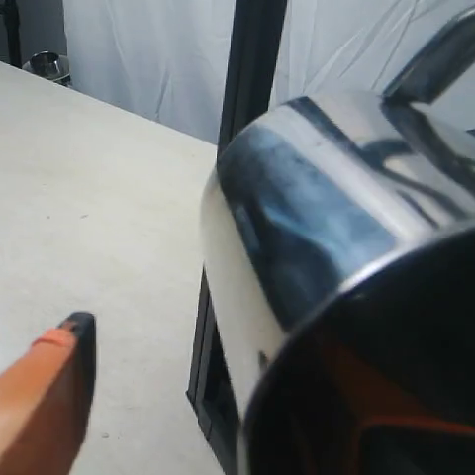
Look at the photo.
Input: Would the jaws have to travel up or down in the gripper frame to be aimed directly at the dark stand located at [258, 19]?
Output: up
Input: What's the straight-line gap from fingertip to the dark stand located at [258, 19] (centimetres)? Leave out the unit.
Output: 12.9
